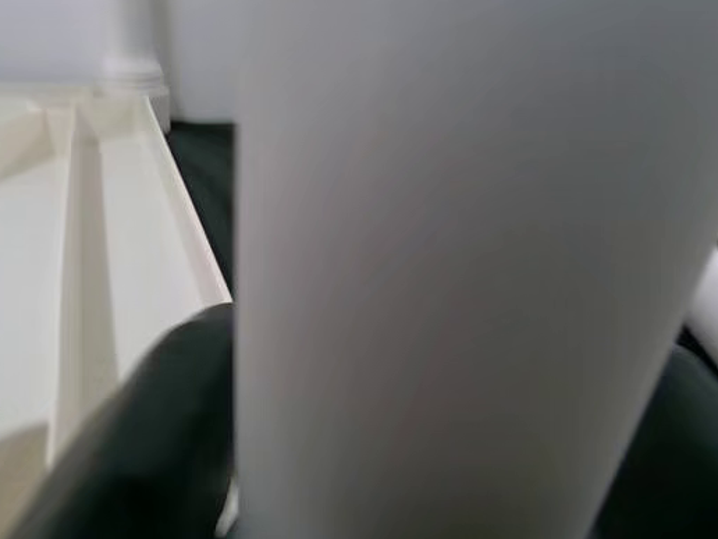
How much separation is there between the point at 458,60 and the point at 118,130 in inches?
17.07

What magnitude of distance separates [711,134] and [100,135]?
0.444 metres

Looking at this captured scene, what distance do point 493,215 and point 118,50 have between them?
0.510 meters

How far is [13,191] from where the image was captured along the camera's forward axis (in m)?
0.331

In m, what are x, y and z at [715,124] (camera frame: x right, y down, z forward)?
(0.030, -0.012, 0.047)

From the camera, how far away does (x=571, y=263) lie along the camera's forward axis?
52 mm

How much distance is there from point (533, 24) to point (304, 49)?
0.82 inches

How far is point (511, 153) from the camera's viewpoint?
0.048 meters

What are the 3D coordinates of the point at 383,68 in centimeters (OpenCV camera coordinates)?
(0.2, -1.7, 4.9)

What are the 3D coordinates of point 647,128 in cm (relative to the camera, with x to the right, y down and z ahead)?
(2.4, -1.2, 4.6)

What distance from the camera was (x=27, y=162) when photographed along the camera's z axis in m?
0.379

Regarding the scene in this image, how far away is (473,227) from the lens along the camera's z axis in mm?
51

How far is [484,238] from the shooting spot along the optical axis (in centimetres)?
5.2

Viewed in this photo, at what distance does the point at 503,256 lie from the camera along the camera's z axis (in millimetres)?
52

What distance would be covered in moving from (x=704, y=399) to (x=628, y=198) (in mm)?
30

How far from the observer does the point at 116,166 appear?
0.365 m

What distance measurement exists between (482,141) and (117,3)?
0.512m

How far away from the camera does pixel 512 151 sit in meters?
0.048
